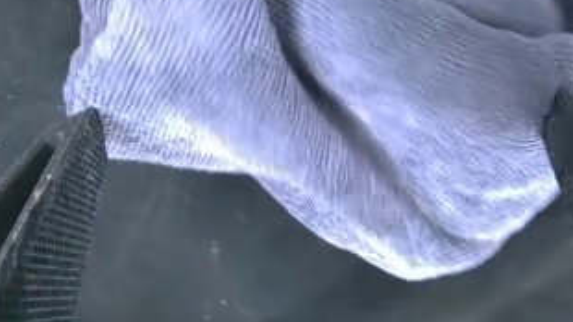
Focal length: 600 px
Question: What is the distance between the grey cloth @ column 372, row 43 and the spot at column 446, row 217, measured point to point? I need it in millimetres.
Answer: 45

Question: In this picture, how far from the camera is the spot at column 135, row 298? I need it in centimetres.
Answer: 17.6

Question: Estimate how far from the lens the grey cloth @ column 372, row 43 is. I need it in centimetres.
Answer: 10.7

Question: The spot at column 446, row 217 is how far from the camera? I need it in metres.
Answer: 0.130

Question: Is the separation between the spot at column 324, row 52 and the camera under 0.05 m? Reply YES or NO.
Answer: NO

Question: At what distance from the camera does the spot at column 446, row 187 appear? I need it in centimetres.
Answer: 12.4

